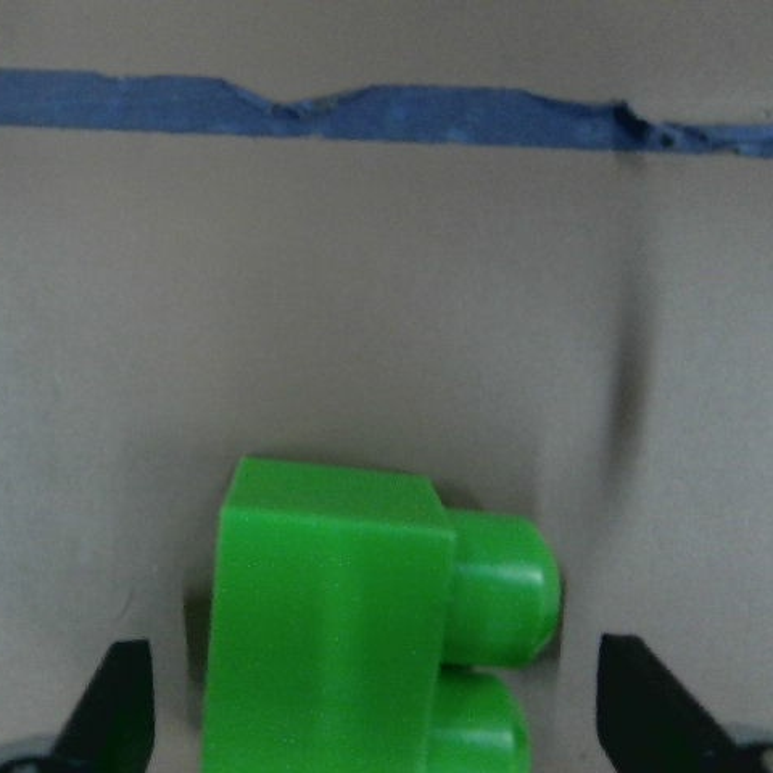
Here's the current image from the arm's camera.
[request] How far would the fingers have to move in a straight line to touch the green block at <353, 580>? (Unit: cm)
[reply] 5.0 cm
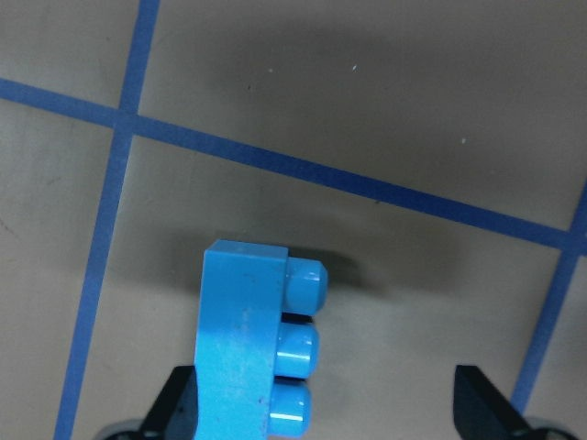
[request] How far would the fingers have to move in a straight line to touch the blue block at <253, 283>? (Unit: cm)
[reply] 5.4 cm
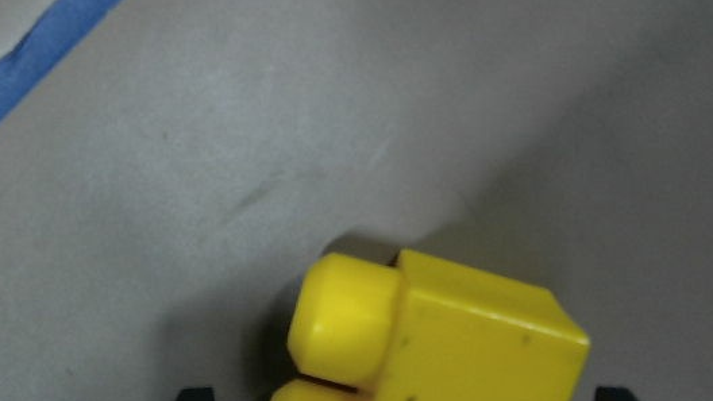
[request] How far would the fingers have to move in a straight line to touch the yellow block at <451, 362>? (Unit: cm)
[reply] 4.4 cm
